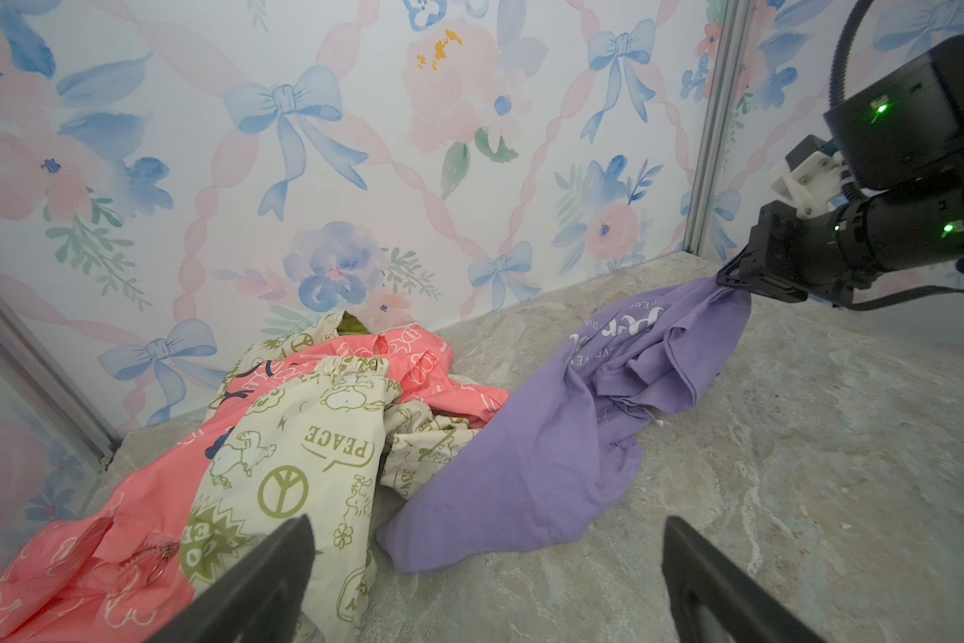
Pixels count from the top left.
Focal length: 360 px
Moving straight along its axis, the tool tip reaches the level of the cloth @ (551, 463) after 20.3 centimetres.
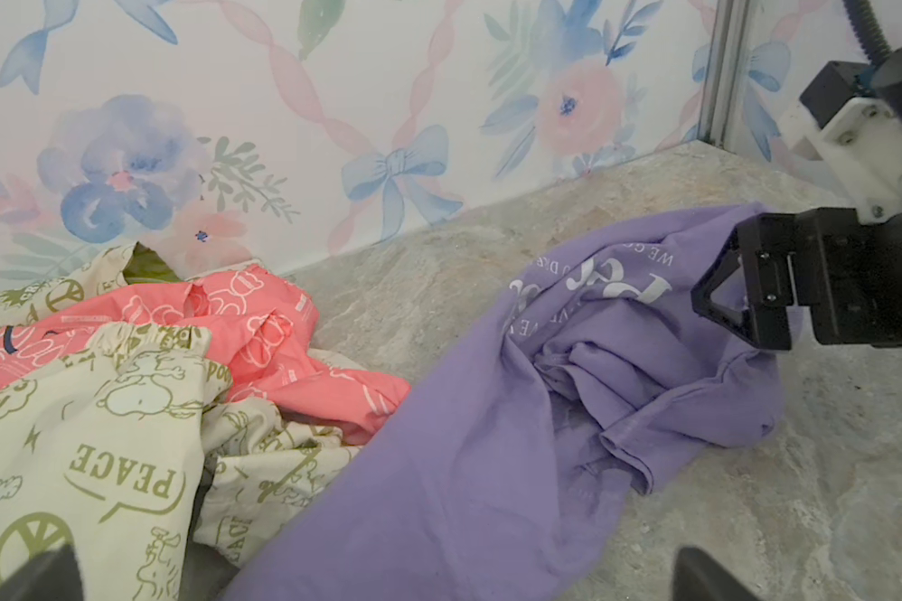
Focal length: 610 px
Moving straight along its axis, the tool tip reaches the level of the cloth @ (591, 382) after 28.6 centimetres.
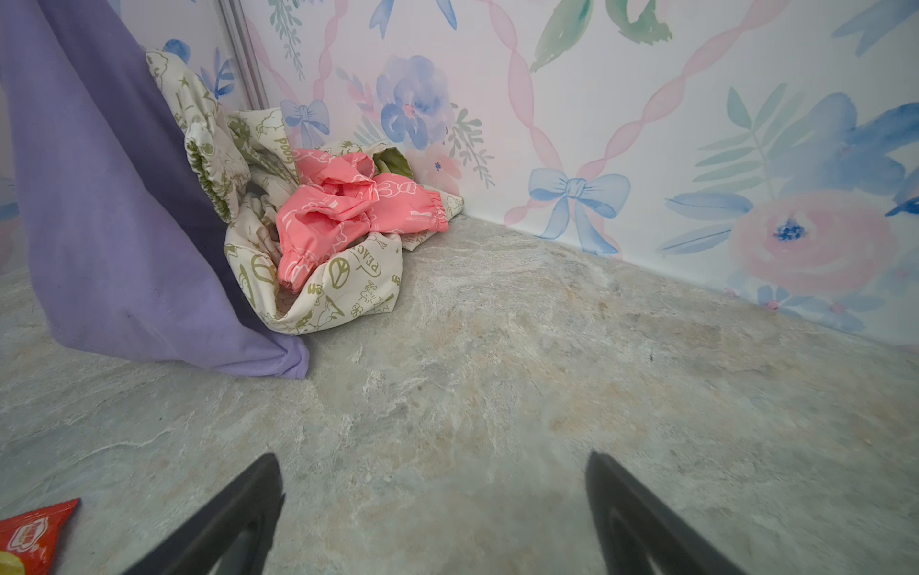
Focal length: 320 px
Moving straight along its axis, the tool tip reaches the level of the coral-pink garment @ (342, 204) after 34.0 centimetres.
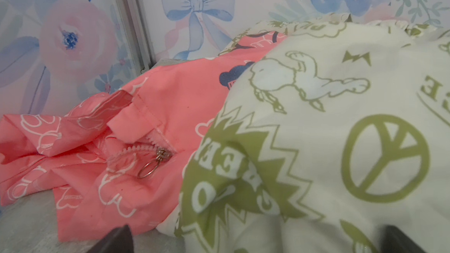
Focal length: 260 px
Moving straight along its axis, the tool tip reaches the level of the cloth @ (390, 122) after 1.0 centimetres.
